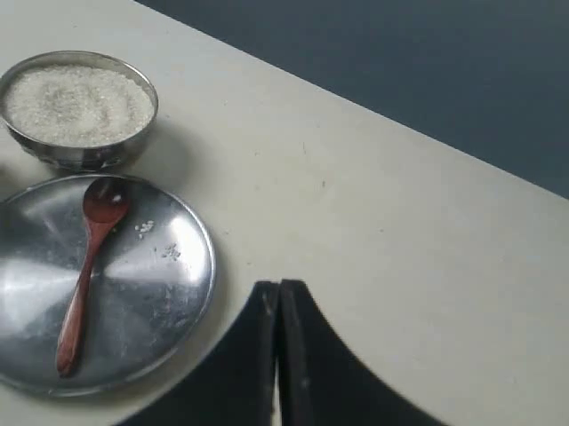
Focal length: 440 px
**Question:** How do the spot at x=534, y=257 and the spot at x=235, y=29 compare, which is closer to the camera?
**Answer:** The spot at x=534, y=257.

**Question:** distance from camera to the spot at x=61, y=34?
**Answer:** 567mm.

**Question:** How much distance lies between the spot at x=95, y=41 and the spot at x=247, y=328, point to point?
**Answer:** 587mm.

